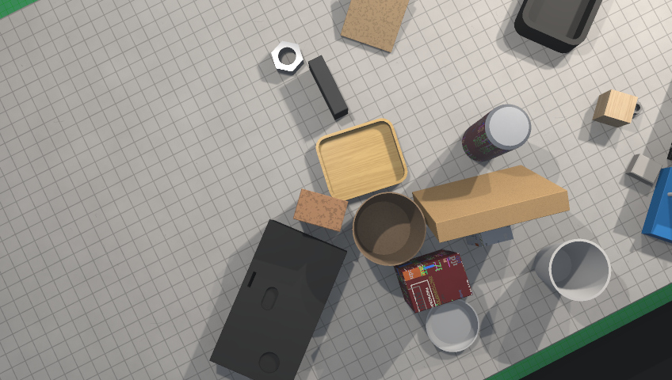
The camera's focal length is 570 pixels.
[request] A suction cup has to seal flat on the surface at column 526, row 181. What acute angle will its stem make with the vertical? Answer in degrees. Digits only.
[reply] 71
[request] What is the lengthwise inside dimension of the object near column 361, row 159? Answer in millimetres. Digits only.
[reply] 102
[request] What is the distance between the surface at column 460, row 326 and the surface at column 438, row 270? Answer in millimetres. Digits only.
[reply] 146
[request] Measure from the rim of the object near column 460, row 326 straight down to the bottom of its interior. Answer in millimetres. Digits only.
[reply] 9
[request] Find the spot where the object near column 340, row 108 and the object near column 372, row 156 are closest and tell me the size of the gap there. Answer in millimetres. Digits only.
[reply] 18
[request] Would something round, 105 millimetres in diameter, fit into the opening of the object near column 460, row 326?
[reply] no
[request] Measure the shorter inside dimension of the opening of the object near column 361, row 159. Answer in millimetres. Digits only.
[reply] 84
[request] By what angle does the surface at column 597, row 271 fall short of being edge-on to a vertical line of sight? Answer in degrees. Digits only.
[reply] 8
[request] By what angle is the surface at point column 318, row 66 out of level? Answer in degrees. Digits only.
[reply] 0
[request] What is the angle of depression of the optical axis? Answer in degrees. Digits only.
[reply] 87
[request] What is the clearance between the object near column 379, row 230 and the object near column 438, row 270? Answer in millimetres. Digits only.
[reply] 7
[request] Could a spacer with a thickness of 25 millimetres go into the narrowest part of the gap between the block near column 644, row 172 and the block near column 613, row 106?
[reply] yes
